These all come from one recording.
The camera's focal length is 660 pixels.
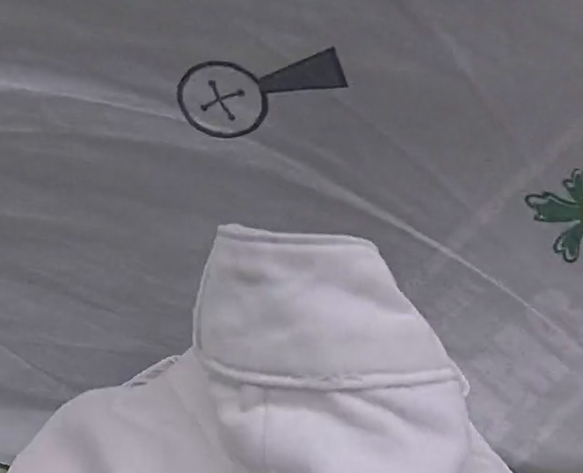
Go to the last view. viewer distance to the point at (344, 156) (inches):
8.1
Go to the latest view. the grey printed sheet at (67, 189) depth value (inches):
8.6
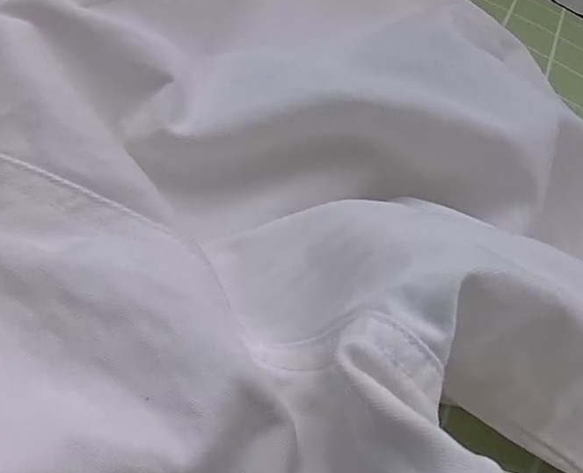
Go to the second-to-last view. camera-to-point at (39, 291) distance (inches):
9.3
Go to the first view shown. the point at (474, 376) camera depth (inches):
8.8
